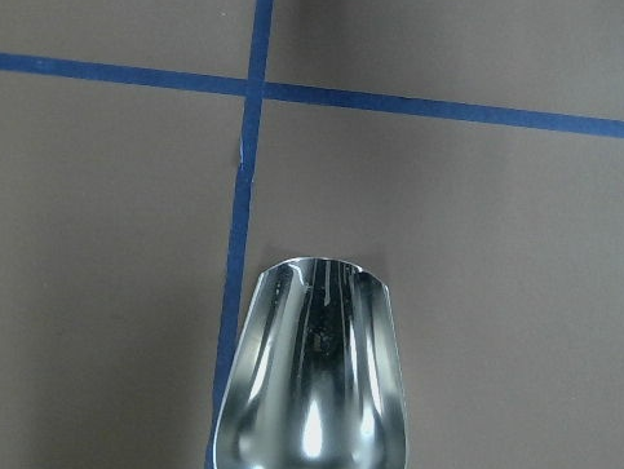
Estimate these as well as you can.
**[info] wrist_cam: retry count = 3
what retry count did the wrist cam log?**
3 retries

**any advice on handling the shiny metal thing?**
hold it gently with something soft, since its polished surface could scratch or slip.

**Could you estimate how far point (503, 394) is from the camera? Answer in a sentence.**
From where the picture was taken, point (503, 394) is about 13.4 inches away.

**Range to the spot at (309, 419)? Answer in a sentence.**
From the lens, the spot at (309, 419) is about 12.4 inches away.

**distance from camera to point (549, 255)? Answer in a sentence.**
Relative to the camera, point (549, 255) sits at a depth of 13.6 inches.

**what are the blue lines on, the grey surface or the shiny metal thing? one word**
surface

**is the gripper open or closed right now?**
can't tell, since no pair of gripper fingers can be clearly made out.

